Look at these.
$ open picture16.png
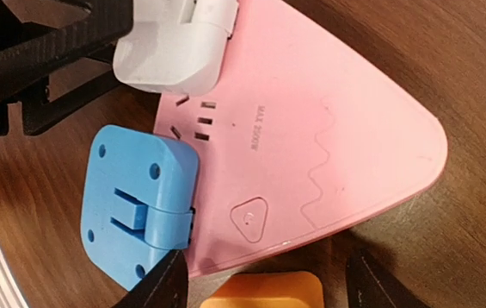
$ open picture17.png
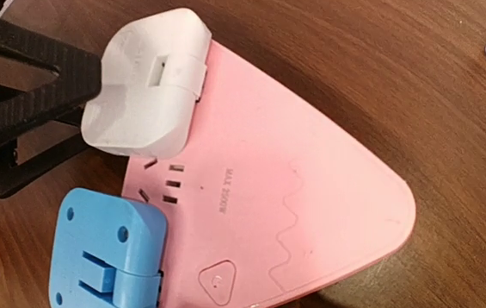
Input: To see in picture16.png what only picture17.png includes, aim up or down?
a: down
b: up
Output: b
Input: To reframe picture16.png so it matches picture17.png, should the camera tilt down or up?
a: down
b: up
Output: b
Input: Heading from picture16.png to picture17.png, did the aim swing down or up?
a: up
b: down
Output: a
